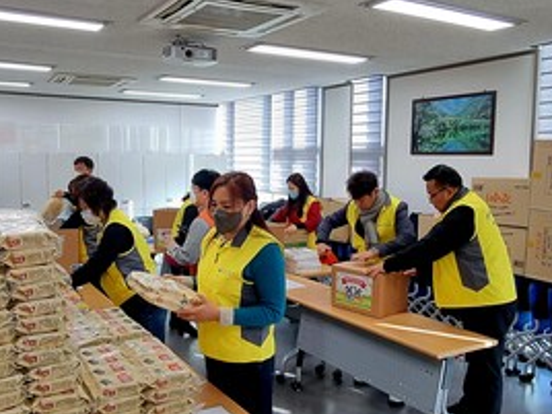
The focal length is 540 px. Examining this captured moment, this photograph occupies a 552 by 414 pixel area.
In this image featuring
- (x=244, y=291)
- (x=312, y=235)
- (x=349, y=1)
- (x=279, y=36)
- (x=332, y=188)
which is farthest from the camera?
(x=332, y=188)

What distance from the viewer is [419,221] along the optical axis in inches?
221

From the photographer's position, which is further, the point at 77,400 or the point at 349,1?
the point at 349,1

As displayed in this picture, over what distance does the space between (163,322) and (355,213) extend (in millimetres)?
1990

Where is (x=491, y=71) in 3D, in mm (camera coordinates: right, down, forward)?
(2081, -1328, 5403)

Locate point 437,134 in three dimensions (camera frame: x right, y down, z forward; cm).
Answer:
(174, -79, 601)

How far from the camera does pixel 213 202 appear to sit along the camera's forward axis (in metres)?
2.28

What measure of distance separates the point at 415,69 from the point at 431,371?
3836 millimetres

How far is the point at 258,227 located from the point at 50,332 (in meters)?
1.09

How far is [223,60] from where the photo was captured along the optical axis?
5.52 meters

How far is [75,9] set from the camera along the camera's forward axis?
3.55m

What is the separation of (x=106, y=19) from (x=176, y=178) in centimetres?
545

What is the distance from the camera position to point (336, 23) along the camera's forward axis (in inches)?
157

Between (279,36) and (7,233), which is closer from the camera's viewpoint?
(7,233)

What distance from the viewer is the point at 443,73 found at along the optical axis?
5.89 meters

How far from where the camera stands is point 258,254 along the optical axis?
2.16 meters

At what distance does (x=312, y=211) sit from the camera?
6283 millimetres

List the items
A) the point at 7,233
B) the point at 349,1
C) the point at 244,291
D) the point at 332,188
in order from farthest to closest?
the point at 332,188, the point at 349,1, the point at 244,291, the point at 7,233

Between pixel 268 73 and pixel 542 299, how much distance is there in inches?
145

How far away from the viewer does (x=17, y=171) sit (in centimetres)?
772

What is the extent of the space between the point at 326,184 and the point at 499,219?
10.5ft

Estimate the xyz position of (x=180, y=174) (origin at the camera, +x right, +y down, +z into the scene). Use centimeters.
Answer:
(-165, -57, 919)

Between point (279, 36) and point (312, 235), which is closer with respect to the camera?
point (279, 36)
